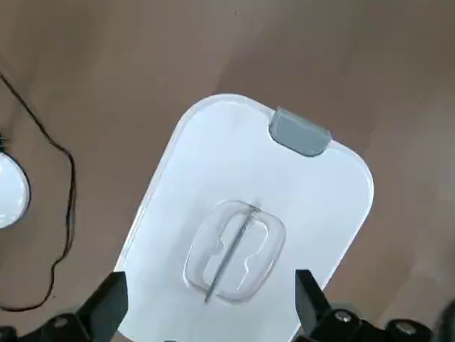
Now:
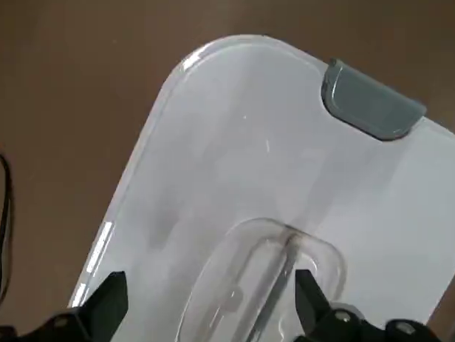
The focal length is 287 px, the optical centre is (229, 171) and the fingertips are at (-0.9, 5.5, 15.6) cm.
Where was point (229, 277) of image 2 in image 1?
[215, 234]
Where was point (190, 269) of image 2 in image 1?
[191, 231]
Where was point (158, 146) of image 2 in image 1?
[173, 162]
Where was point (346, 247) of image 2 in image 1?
[286, 219]
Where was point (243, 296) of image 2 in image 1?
[223, 245]
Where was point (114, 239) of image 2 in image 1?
[146, 218]
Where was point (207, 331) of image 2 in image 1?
[202, 265]
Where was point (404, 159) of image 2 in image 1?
[320, 167]
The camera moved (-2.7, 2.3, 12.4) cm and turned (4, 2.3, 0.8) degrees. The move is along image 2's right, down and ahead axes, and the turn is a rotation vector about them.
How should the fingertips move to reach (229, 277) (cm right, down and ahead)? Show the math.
In image 1: (215, 234)
Lens distortion: small
With the camera's turn undone = (215, 234) rotated by (-4, -2.3, -0.8) degrees = (204, 256)
Disparity in x = 204 - 229 = -25 px
Pixels from centre = 204 - 229 = -25 px
Depth = (focal length * move right - pixels from centre * move ahead) / disparity = (287 * (-2.7) - (-25) * 12.4) / (-25) = (-774.9 - (-310)) / (-25) = -464.9 / (-25) = 18.6 cm
Right of the camera = (x - centre x) * depth / focal length = (229 - 229) * 18.6 / 287 = 0.0 cm
Down from the camera = (y - centre y) * depth / focal length = (277 - 171) * 18.6 / 287 = 6.9 cm
From the fingertips = (right, down, depth) - fingertips = (0.0, 6.9, 18.6) - (-0.9, 5.5, 15.6) = (0.9, 1.4, 3.0) cm
Is that point where the fingertips would close? no
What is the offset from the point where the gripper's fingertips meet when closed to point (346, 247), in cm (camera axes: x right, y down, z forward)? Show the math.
In image 1: (286, 219)
Lens distortion: small
With the camera's turn undone = (286, 219) rotated by (-4, -2.3, -0.8) degrees = (276, 239)
Disparity in x = 276 - 346 = -70 px
Pixels from centre = 276 - 229 = 47 px
Depth = (focal length * move right - pixels from centre * move ahead) / disparity = (287 * (-2.7) - 47 * 12.4) / (-70) = (-774.9 - 582.8) / (-70) = -1357.7 / (-70) = 19.4 cm
Right of the camera = (x - centre x) * depth / focal length = (346 - 229) * 19.4 / 287 = 7.9 cm
Down from the camera = (y - centre y) * depth / focal length = (247 - 171) * 19.4 / 287 = 5.1 cm
From the fingertips = (right, down, depth) - fingertips = (7.9, 5.1, 19.4) - (-0.9, 5.5, 15.6) = (8.8, -0.4, 3.8) cm
Is that point where the fingertips would close? no
